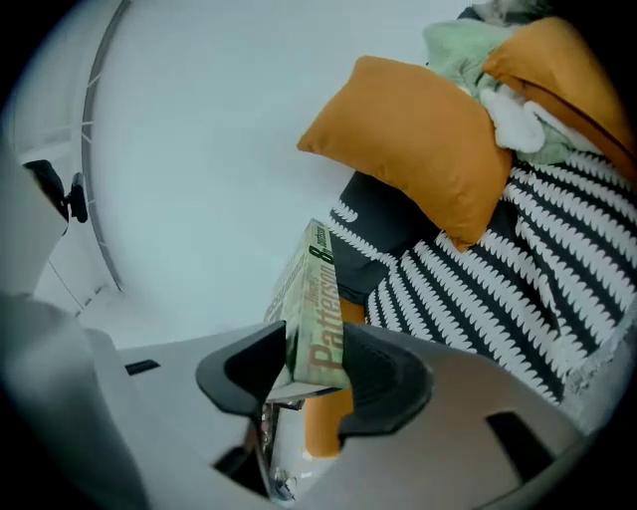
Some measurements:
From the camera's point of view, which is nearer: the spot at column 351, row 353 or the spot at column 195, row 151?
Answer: I'd say the spot at column 351, row 353.
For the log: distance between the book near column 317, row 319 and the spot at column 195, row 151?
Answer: Roughly 50.1 cm.
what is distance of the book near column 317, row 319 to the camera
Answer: About 9.8 cm.
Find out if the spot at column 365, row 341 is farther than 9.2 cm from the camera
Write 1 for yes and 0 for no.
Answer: 0
